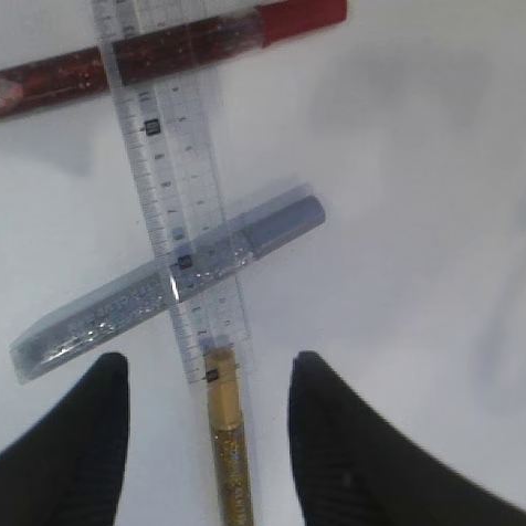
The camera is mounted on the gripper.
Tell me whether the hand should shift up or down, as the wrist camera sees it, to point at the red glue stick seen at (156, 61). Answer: up
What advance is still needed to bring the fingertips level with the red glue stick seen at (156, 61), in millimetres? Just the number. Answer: 89
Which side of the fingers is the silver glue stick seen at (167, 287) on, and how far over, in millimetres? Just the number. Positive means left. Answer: 15
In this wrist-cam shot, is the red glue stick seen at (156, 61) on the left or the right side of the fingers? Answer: left
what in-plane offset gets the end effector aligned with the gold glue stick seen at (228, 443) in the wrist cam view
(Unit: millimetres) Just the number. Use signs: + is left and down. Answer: [-9, 89]
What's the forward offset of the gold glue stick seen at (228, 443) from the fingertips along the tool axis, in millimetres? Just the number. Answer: 86
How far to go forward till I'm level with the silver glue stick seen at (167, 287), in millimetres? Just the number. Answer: 85
